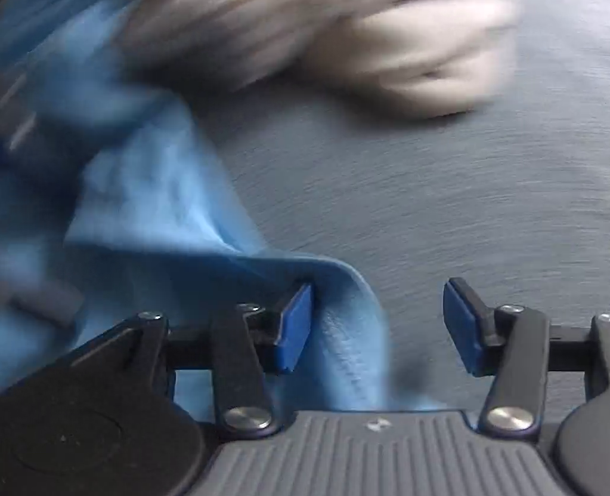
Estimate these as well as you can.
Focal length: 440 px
> how far away is the point at <529, 367> from the point at <526, 139>
(in inches) Number only.
8.3
> how far away is the point at <439, 358> from the point at <8, 251>
(in inches) Number only.
7.4
> how far away is the point at <204, 269> from the point at <463, 212>
(in inches) Number only.
4.9
